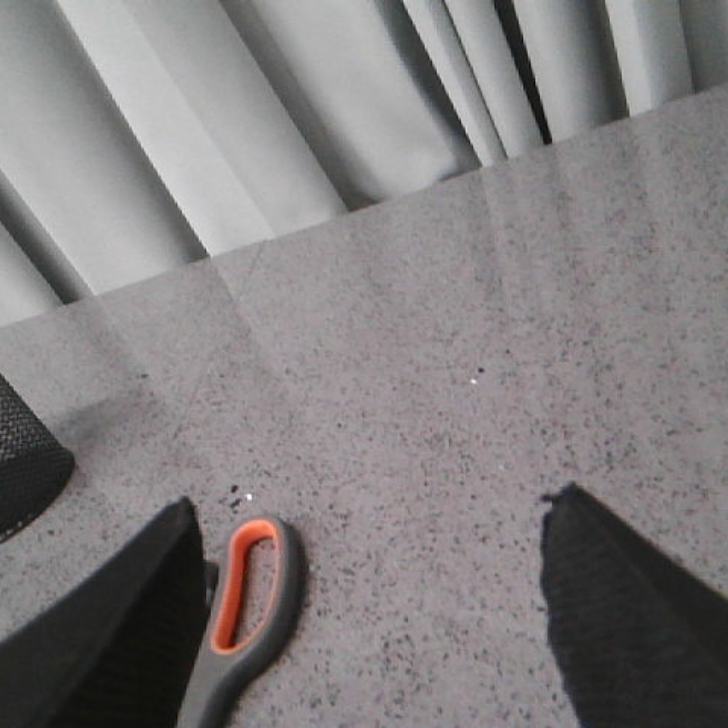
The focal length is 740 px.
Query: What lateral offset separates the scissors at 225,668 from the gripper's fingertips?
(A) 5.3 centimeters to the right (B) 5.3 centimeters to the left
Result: (B)
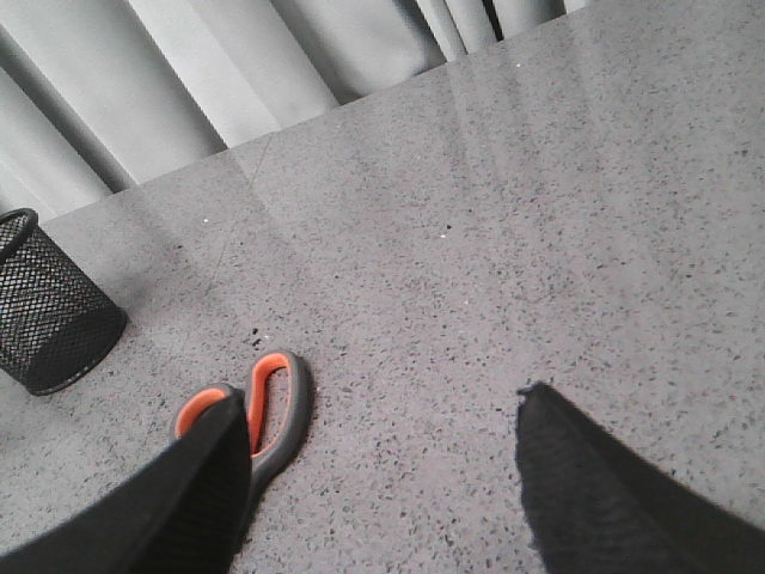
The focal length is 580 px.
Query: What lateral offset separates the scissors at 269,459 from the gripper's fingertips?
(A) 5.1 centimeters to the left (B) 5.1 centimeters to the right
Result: (A)
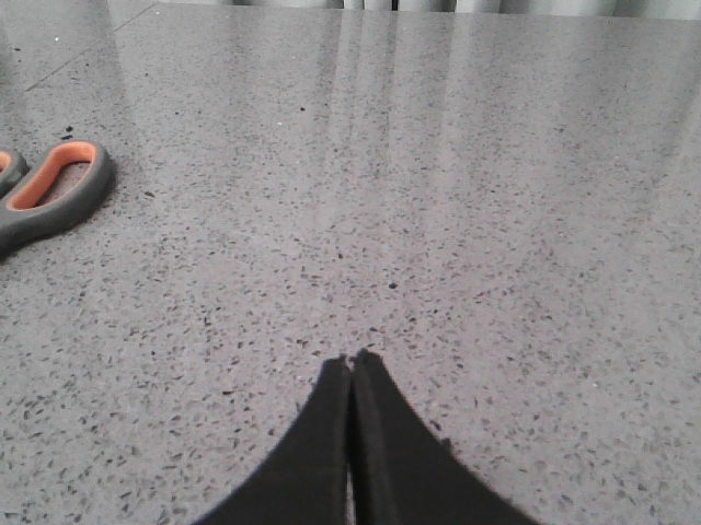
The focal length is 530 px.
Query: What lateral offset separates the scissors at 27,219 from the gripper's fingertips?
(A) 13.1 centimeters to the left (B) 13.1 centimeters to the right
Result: (A)
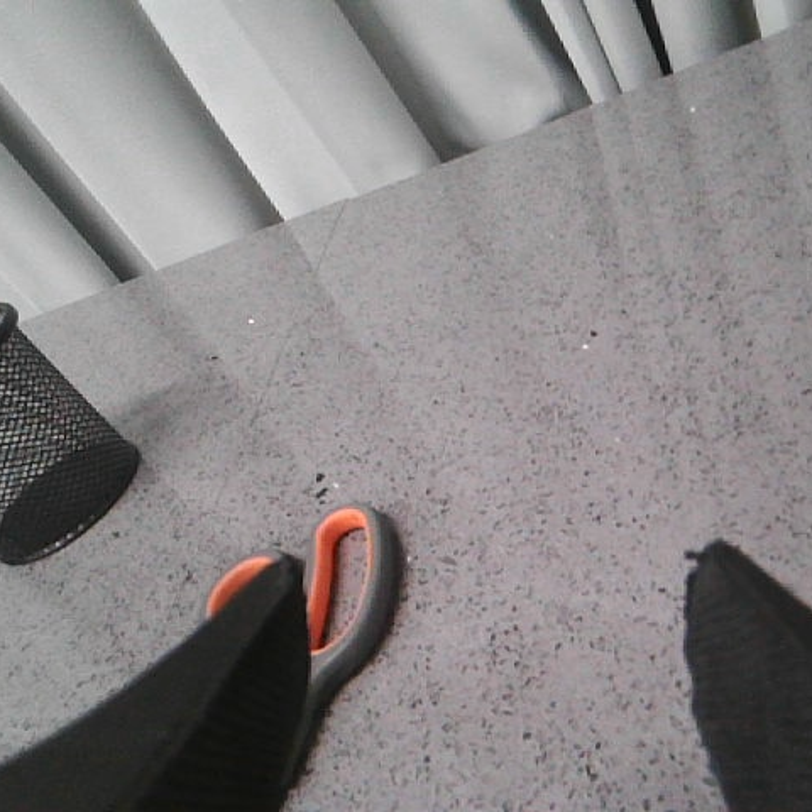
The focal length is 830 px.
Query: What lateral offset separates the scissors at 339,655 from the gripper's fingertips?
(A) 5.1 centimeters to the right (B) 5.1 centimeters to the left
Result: (B)
